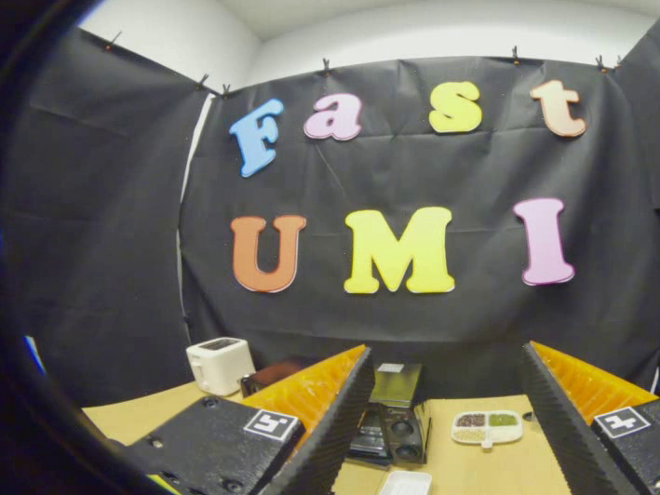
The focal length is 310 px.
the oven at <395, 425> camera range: 45 cm
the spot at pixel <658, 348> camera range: 47 cm
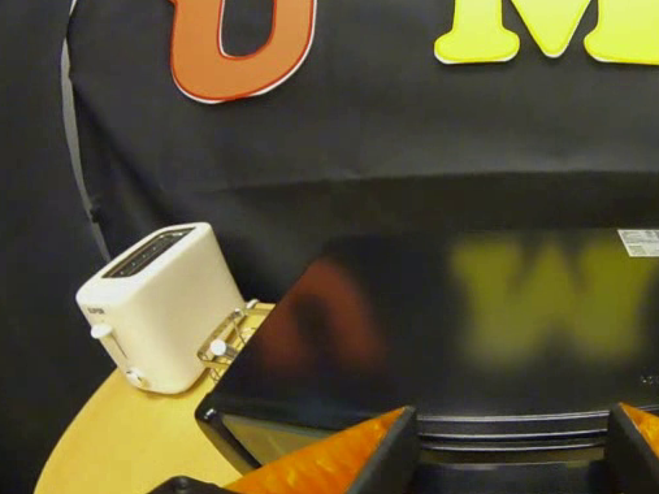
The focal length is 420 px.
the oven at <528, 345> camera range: 16 cm
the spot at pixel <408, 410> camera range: 14 cm
